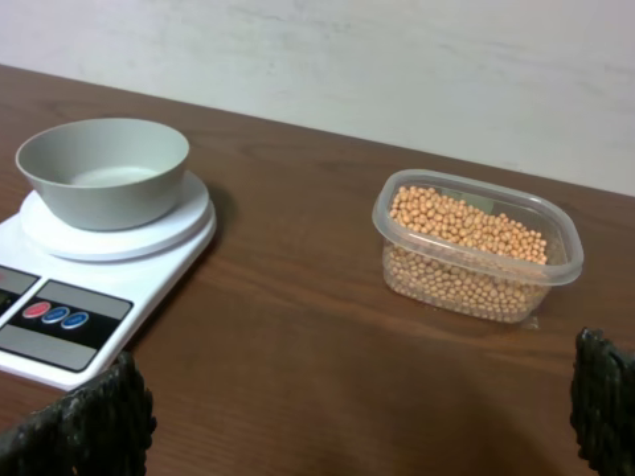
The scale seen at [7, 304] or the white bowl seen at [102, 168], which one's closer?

The scale

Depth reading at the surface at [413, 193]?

Approximately 36.8cm

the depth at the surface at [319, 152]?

Approximately 57.1cm

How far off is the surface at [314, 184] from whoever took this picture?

Approximately 50.1cm

